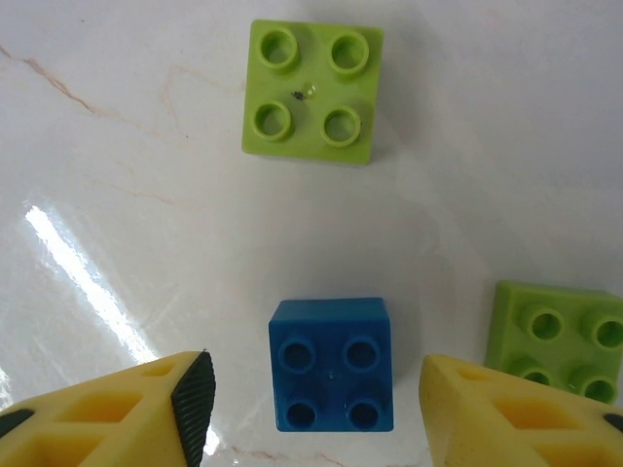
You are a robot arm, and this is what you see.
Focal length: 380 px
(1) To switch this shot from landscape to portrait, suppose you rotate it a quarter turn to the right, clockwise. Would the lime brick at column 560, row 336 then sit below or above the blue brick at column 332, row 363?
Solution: below
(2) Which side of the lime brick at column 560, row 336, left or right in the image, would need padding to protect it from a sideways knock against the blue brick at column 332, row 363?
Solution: left
